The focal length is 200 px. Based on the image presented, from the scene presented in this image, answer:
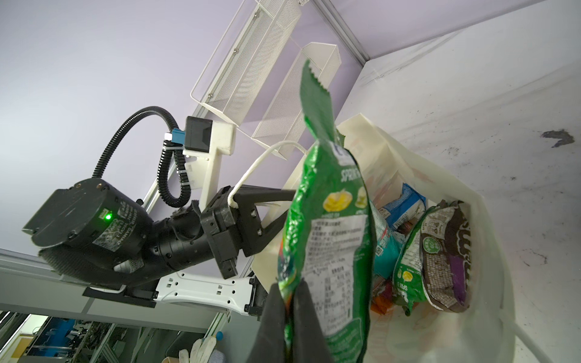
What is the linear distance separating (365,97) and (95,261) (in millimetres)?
723

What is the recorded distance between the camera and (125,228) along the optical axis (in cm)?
16.9

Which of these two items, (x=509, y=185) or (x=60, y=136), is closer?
(x=509, y=185)

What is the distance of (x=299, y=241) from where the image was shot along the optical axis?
0.074 meters

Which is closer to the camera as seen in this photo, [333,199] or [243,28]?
[333,199]

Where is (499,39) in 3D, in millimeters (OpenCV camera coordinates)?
(433, -259, 414)

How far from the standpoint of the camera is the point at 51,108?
461 mm

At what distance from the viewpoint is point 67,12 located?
44.3cm

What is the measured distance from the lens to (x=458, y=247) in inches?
7.03

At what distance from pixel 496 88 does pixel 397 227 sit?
35.3cm

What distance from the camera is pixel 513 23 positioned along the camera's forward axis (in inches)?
16.03

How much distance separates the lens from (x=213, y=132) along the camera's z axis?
199 millimetres

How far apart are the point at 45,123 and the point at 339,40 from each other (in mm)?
867

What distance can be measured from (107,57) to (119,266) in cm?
53.6

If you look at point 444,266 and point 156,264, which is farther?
point 156,264

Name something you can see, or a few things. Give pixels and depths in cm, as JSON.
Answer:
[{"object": "small green pouch", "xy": [408, 273], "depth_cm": 20.4}, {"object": "dark brown bar", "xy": [446, 251], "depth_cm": 18.3}, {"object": "blue packet", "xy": [404, 204], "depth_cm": 25.5}]

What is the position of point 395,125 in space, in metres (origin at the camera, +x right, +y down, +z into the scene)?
(0.279, -0.121, 0.527)

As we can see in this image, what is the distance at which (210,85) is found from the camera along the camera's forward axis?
22.77 inches
